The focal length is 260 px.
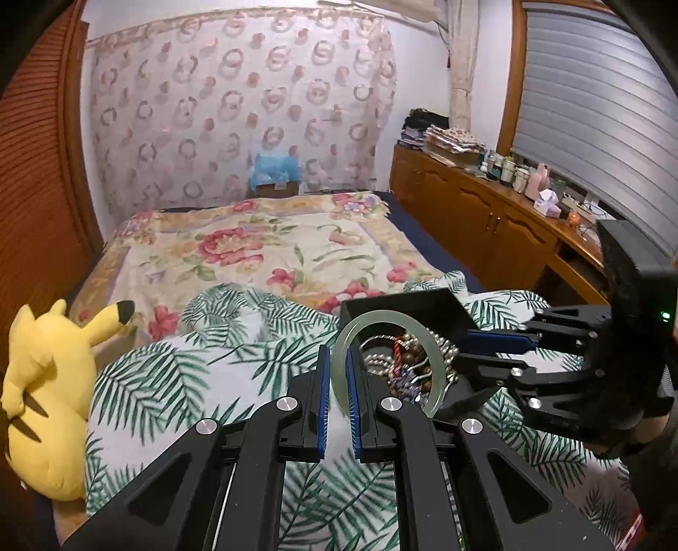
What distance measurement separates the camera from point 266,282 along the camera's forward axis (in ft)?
2.52

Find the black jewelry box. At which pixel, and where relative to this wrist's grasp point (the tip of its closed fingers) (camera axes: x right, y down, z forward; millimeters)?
(407,303), offset (72, -19, 138)

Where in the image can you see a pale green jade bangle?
[384,319]

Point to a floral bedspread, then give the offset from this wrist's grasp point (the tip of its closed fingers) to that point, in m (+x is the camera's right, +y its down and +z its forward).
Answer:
(271,250), offset (-0.242, -0.172, 0.786)

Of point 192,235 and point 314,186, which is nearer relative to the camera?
point 192,235

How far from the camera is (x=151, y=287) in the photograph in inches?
26.87

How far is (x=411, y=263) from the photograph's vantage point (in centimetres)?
92.9

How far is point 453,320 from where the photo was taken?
0.880 feet

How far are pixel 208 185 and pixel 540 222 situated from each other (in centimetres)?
207.9

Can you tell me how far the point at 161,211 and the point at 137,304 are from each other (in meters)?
0.69

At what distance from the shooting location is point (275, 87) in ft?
4.48

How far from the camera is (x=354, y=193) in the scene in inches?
54.39

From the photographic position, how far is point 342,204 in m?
1.28

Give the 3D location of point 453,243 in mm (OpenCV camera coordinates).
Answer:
(744, -292, 1569)

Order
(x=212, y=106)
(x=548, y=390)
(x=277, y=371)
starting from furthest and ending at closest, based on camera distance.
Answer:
(x=212, y=106), (x=277, y=371), (x=548, y=390)

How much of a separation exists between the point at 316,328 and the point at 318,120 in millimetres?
1677

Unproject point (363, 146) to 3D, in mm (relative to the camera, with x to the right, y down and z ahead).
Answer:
(195, -1111, 1825)

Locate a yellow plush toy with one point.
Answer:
(47, 394)

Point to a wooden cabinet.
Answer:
(487, 216)

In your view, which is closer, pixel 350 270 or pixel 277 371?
pixel 277 371

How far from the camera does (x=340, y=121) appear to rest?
165.7cm

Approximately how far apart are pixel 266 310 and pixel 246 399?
0.41 meters
